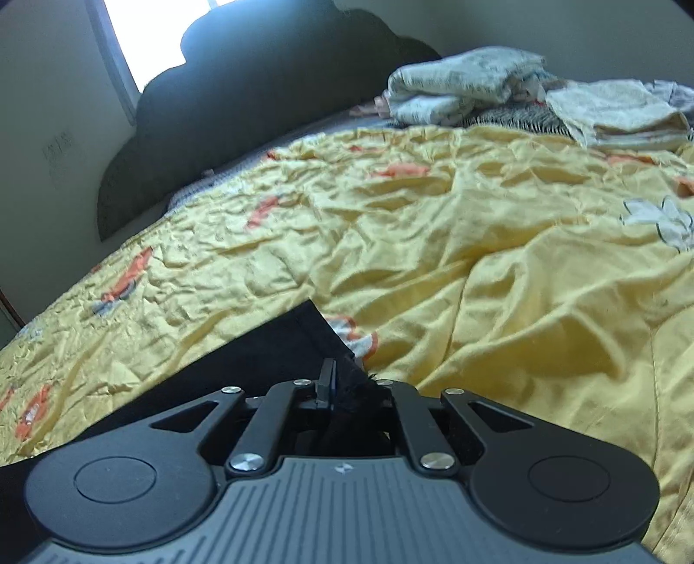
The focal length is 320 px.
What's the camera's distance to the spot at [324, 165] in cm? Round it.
approximately 44 centimeters
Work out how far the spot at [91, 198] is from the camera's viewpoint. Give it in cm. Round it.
approximately 99 centimeters
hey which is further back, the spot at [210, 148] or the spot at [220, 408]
the spot at [210, 148]
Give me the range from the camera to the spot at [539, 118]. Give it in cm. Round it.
approximately 41 centimeters
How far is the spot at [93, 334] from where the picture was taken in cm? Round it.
approximately 32 centimeters
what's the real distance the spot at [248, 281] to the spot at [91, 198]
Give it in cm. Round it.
approximately 129 centimeters
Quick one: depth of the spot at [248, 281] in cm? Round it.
approximately 26 centimeters
